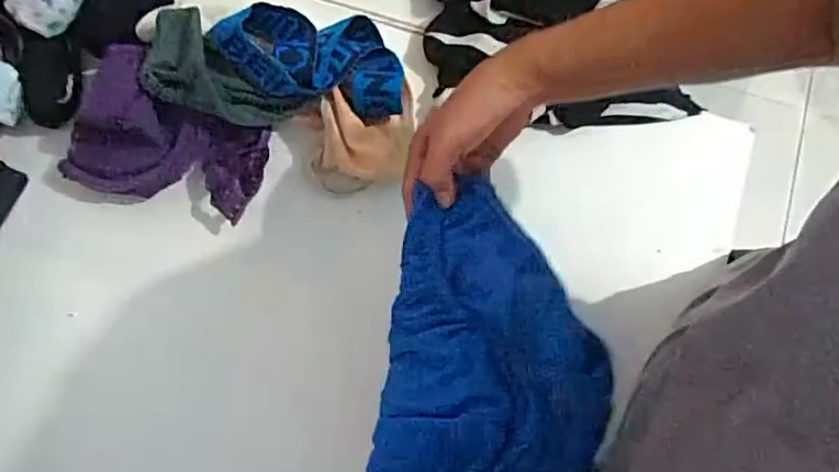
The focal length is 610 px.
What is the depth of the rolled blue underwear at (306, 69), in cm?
53.3
